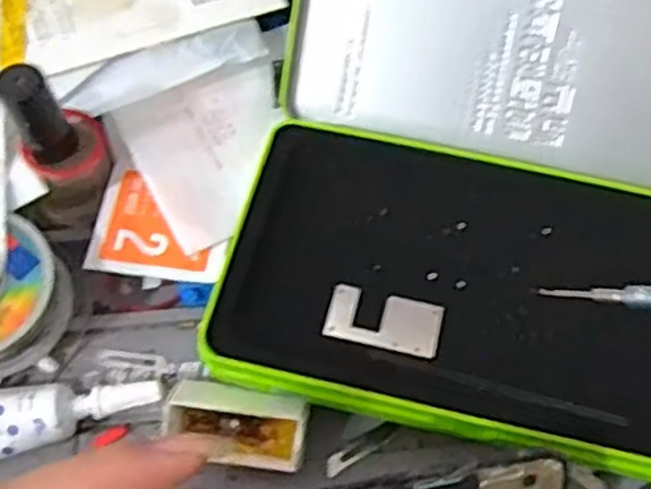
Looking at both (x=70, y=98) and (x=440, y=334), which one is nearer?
(x=440, y=334)

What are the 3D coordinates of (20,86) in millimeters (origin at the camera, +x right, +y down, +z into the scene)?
(-101, -53, 258)

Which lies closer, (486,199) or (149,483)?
(149,483)

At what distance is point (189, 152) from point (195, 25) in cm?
5.6

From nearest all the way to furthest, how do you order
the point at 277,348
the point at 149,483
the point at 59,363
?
the point at 149,483 → the point at 277,348 → the point at 59,363

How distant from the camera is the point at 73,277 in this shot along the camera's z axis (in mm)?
300

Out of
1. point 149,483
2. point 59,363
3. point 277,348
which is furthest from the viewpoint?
point 59,363

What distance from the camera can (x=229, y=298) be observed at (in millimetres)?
268

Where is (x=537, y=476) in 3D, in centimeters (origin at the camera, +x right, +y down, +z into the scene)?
(5.9, 6.5, 21.1)

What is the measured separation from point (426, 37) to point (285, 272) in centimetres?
11.0

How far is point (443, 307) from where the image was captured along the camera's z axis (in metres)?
0.27

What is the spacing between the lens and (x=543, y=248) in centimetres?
28.1

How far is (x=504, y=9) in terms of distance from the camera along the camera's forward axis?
28.6 cm

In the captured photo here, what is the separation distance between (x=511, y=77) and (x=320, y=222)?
96 mm

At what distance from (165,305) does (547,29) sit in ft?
0.60

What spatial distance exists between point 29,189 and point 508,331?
0.18 meters

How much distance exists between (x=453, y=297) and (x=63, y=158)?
15.4 centimetres

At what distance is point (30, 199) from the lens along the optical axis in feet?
0.93

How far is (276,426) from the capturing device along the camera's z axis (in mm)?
273

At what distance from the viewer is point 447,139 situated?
30.4cm

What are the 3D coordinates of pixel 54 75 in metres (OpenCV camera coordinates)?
(-0.104, -0.066, 0.298)

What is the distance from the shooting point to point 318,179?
0.961ft

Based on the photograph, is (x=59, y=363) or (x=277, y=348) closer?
(x=277, y=348)
